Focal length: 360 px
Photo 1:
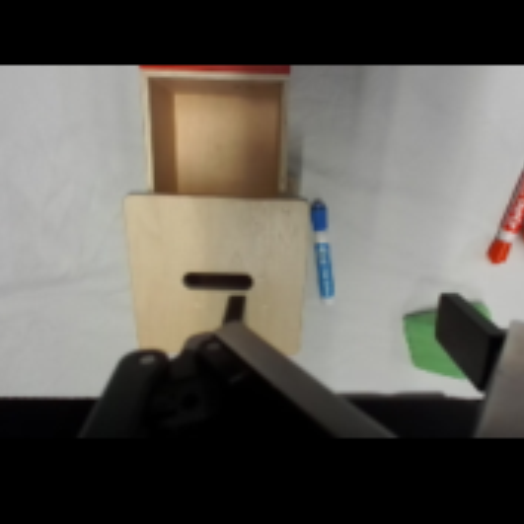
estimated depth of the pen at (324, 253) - 16.0 inches.
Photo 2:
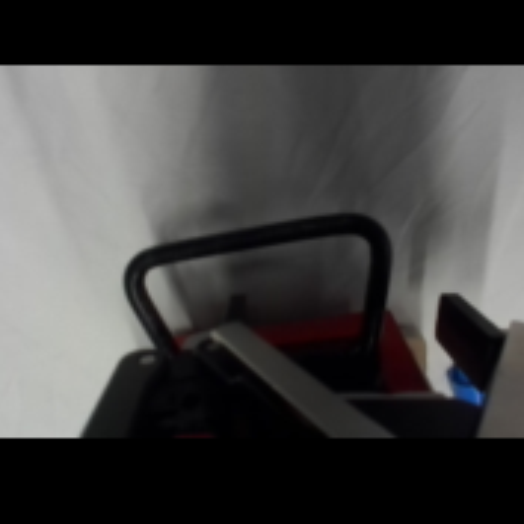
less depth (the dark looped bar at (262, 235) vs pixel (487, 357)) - Pixel (487, 357).
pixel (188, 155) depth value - 6.4 inches.
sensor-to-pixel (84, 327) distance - 7.9 inches.
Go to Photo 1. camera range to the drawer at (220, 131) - 14.4 inches.
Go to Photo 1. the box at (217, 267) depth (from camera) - 12.1 inches.
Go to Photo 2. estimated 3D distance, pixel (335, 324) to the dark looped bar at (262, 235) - 2.3 inches.
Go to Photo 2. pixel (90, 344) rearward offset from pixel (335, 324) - 1.4 inches.
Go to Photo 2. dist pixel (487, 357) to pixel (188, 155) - 5.5 inches.
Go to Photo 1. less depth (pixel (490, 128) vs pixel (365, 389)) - Pixel (490, 128).
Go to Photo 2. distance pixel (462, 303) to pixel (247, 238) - 3.3 inches.
